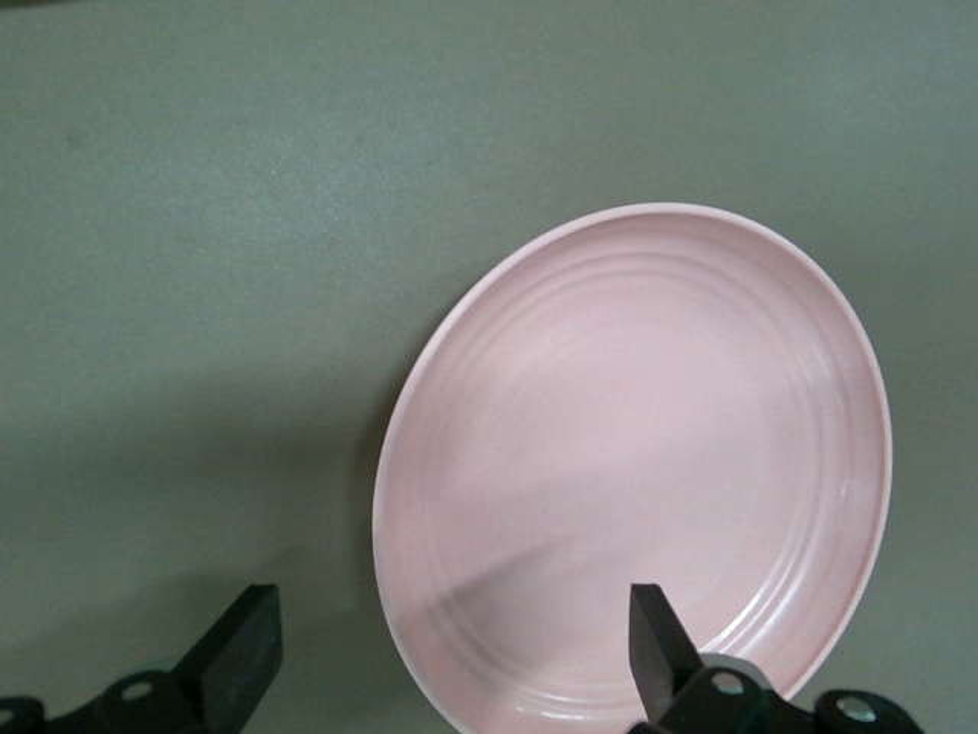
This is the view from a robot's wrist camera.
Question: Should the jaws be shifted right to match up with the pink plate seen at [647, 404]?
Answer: Yes.

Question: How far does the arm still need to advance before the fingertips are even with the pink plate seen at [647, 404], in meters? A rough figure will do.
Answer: 0.06 meters.

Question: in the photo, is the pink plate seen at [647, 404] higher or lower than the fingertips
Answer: Higher.

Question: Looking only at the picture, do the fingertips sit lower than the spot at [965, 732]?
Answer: No.

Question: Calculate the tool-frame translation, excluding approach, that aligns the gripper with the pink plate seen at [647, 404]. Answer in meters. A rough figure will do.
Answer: Right 0.07 meters, up 0.05 meters.

